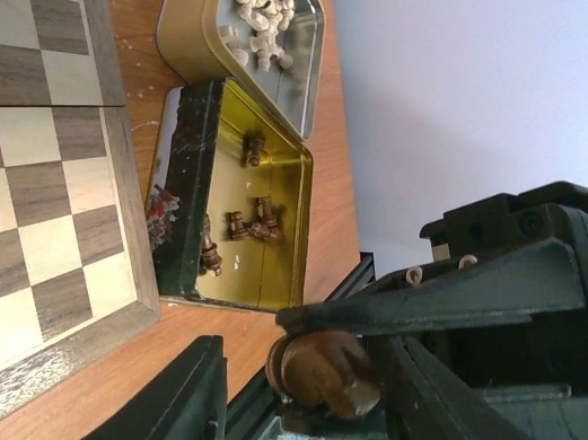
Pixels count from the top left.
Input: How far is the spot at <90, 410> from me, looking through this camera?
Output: 280 mm
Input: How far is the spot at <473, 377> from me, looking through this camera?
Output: 151 mm
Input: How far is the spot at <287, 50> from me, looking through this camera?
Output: 523 mm
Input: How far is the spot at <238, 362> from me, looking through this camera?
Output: 431 mm
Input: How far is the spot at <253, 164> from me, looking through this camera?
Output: 444 mm
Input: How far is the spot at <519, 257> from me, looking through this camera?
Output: 115 mm
